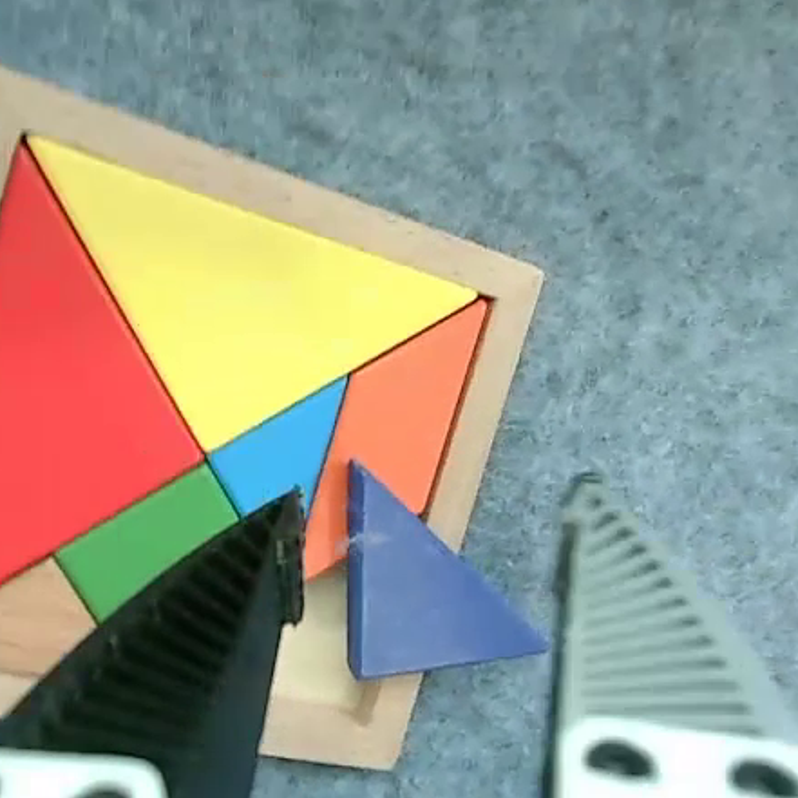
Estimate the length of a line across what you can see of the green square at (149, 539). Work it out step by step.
Actual size ≈ 3.5 cm
Edges: (75, 588), (223, 491)
Size in the image = √((223 − 75)² + (588 − 491)²) = 177 px
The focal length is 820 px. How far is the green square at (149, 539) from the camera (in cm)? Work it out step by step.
Depth = focal length × actual size / size in the image = 820 × 3.5 / 177 = 16.2 cm
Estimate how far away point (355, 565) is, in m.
0.179
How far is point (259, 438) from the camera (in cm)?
17.1
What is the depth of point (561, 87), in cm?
18.6
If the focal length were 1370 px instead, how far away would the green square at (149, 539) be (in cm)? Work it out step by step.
Depth = focal length × actual size / size in the image = 1370 × 3.5 / 177 = 27.1 cm
